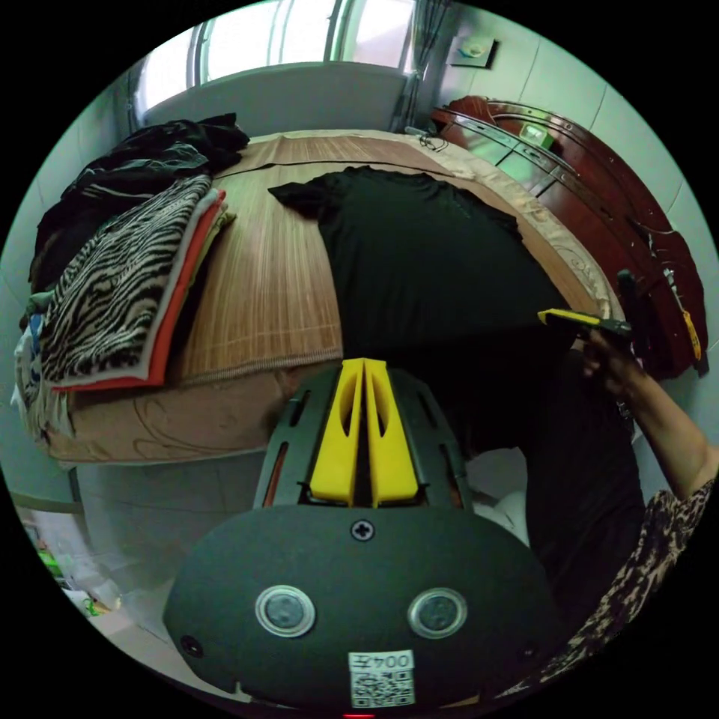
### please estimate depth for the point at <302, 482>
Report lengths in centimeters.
6.2 cm

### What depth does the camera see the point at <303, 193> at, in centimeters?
38.5 cm

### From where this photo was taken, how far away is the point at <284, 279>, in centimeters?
30.1 cm

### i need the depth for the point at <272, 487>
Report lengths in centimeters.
6.2 cm

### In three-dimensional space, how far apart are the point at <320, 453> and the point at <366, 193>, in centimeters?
62.0 cm

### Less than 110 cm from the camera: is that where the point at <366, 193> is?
Yep

